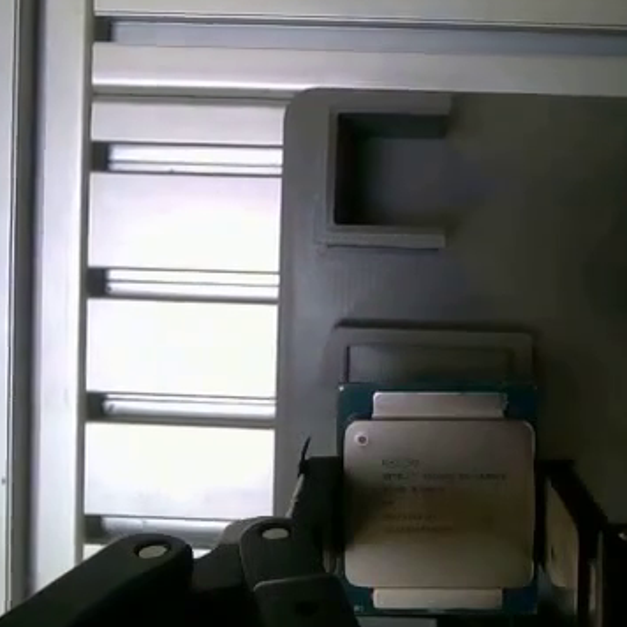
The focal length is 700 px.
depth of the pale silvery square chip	0.153 m
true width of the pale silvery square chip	0.042 m
